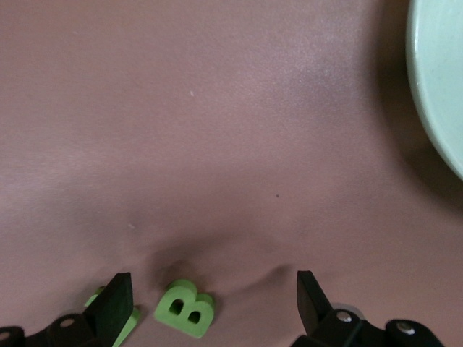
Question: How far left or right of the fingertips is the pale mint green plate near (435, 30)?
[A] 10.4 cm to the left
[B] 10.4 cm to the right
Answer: B

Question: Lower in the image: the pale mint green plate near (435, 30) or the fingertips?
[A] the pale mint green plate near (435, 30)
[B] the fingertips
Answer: B

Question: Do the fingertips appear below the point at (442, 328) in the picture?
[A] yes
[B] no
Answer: B

